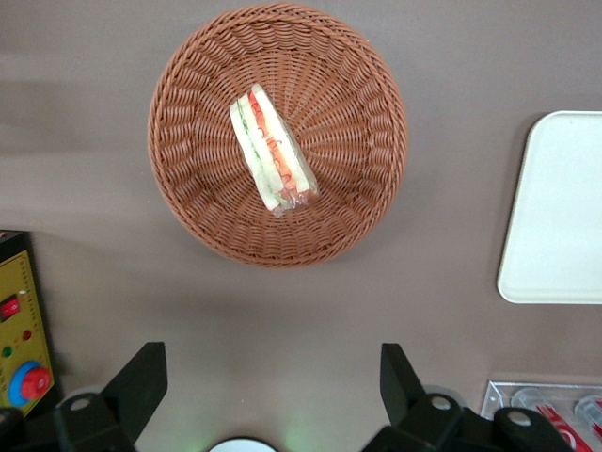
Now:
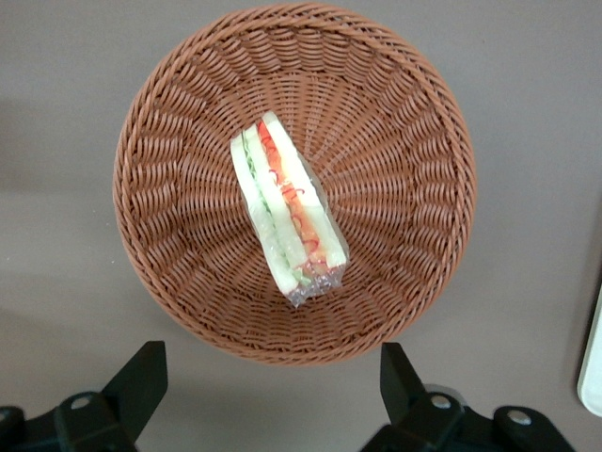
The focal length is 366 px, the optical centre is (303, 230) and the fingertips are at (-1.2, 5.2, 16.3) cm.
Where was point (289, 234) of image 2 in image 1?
[271, 171]
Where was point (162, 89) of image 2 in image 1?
[178, 72]
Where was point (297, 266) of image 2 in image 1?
[277, 192]
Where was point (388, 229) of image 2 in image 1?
[350, 168]
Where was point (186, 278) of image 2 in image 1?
[203, 209]
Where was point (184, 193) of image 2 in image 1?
[198, 147]
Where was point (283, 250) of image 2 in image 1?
[268, 182]
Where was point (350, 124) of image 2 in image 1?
[317, 90]
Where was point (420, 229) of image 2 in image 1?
[373, 166]
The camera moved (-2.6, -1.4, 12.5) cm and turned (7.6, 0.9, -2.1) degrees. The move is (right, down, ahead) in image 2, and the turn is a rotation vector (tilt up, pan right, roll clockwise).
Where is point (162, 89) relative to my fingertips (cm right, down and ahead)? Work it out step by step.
Same point in image 1: (178, 72)
Lens distortion: small, but the shift is too small to rely on once the turn is undone
Depth ≈ 27.7 cm
Right of the camera ≈ -10.8 cm
Down from the camera ≈ -10.8 cm
From the fingertips = (right, down, depth) - fingertips = (-10.8, -10.8, 27.7) - (-1.2, 5.2, 16.3) = (-9.6, -16.0, 11.4) cm
Would the fingertips close on that exact spot? no
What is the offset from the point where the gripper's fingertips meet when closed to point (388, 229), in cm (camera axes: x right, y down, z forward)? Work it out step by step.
Same point in image 1: (350, 168)
Lens distortion: small
Corrected for the turn = (350, 168) rotated by (-7.6, -0.9, 2.1) degrees = (345, 219)
Parallax in x = 345 - 388 = -43 px
Pixels from centre = 345 - 303 = 42 px
Depth = (focal length * move right - pixels from centre * move ahead) / parallax = (366 * (-2.6) - 42 * 12.5) / (-43) = (-951.6 - 525) / (-43) = -1476.6 / (-43) = 34.3 cm
Right of the camera = (x - centre x) * depth / focal length = (388 - 303) * 34.3 / 366 = 8.0 cm
Down from the camera = (y - centre y) * depth / focal length = (229 - 230) * 34.3 / 366 = -0.1 cm
From the fingertips = (right, down, depth) - fingertips = (8.0, -0.1, 34.3) - (-1.2, 5.2, 16.3) = (9.2, -5.3, 18.0) cm
Would the fingertips close on that exact spot? no
